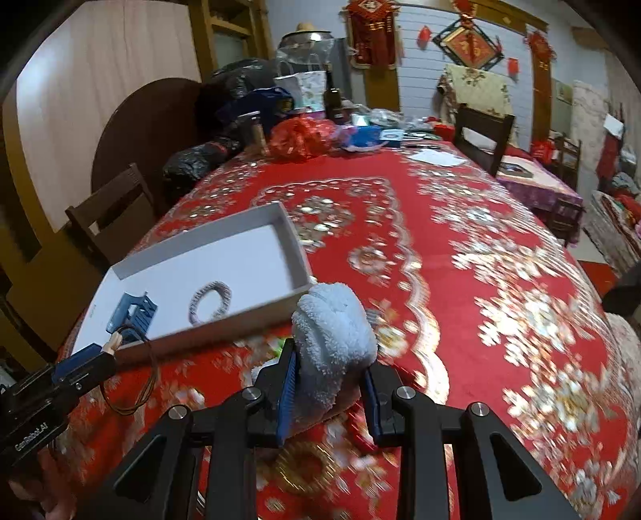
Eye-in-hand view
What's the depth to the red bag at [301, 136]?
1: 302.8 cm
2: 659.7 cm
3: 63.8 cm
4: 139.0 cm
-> 3
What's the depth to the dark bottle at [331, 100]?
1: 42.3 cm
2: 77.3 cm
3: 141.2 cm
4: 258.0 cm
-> 2
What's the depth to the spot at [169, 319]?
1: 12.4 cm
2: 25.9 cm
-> 2
